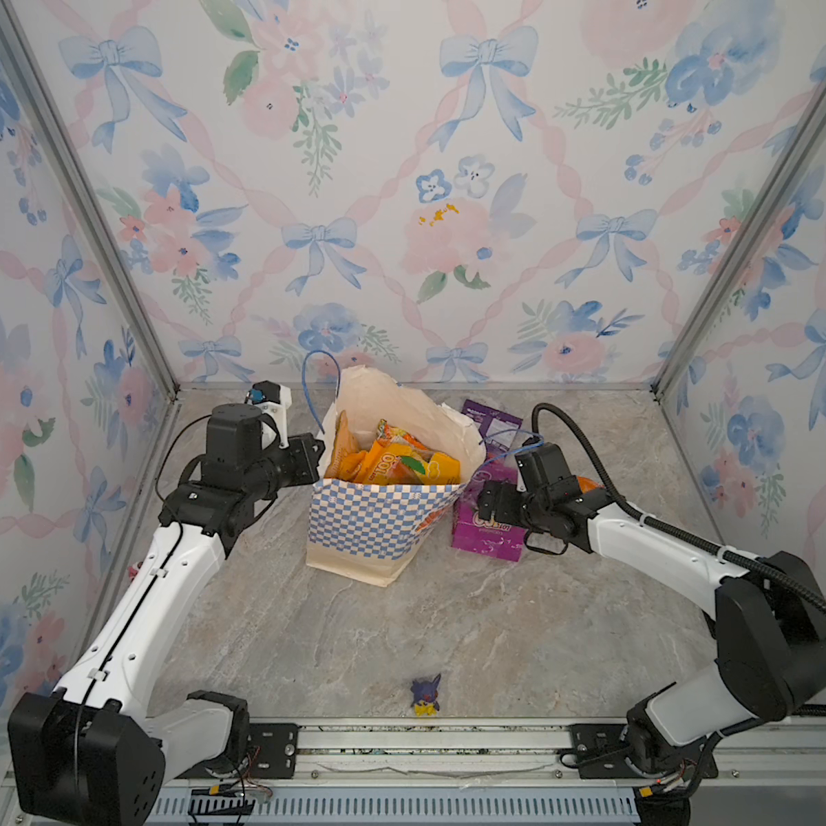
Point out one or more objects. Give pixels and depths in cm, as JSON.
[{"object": "purple toy figure", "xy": [425, 694], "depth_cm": 75.8}, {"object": "aluminium base rail", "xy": [350, 771], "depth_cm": 74.1}]
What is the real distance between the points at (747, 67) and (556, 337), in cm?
53.9
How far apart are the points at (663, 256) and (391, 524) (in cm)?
76.3
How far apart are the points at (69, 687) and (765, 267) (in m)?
1.20
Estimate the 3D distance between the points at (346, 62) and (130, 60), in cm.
32.1
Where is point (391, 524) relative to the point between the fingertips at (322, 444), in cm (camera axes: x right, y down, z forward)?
10.6, 12.4, 0.2
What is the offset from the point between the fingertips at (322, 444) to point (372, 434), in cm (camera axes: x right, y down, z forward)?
7.0, -1.7, 23.1
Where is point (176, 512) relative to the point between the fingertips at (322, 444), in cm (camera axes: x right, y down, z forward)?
-12.1, 6.9, -25.3
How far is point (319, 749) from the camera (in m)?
0.77
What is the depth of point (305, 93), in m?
0.81
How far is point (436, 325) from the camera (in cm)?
114.2
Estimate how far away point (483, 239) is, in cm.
98.7
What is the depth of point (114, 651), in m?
0.43
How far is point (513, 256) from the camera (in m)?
1.02
